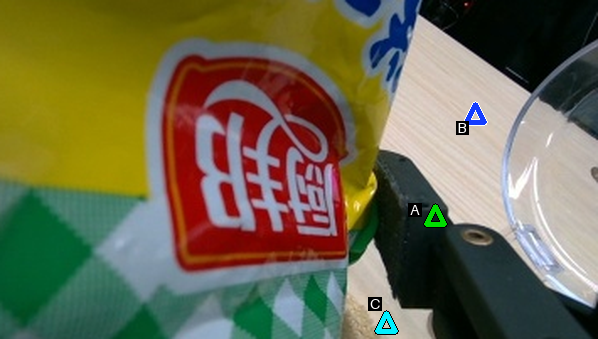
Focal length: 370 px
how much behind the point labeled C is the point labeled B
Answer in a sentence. I'd say 19.5 cm.
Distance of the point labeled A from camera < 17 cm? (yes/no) yes
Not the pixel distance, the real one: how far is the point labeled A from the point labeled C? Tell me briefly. Roughly 14.5 cm.
